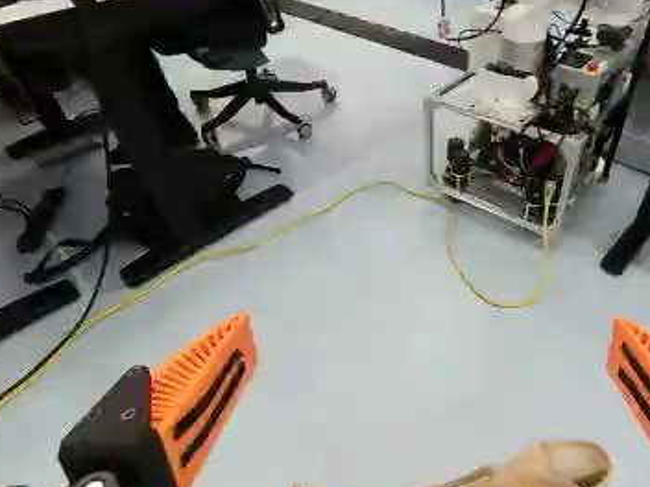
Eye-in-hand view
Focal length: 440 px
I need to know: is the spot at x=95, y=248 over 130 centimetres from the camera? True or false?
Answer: True
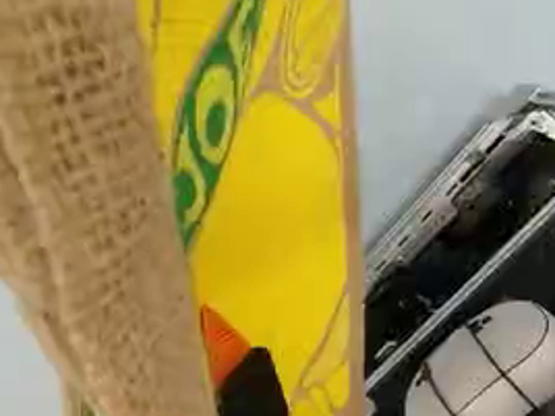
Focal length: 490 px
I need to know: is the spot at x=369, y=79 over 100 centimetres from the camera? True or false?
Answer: False
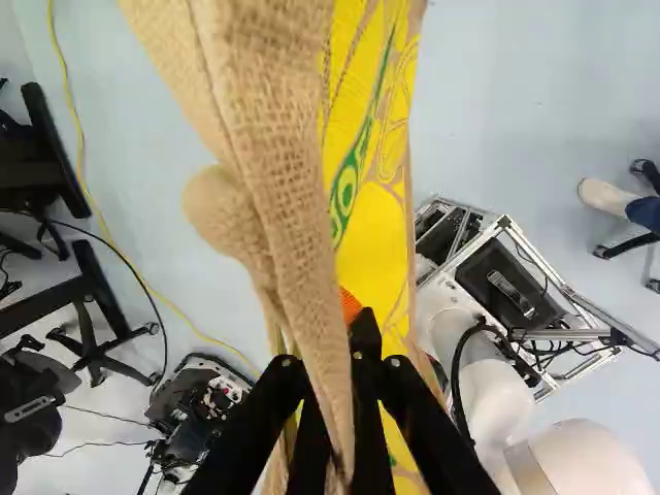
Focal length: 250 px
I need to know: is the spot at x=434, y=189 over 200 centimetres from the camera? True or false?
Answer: False
